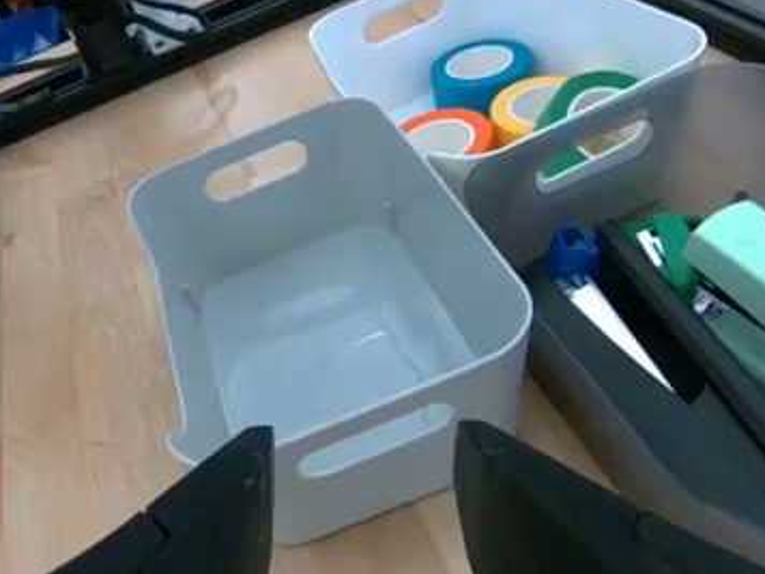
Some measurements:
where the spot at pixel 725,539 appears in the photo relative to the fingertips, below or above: below
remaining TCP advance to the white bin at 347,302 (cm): 26.2
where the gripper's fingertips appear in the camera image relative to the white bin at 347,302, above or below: below
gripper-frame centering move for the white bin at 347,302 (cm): 1.7 right, 6.1 down
